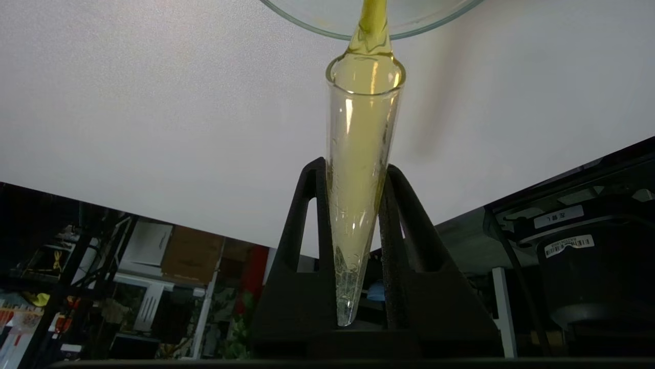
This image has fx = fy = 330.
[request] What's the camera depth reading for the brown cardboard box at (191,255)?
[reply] roughly 231.2 centimetres
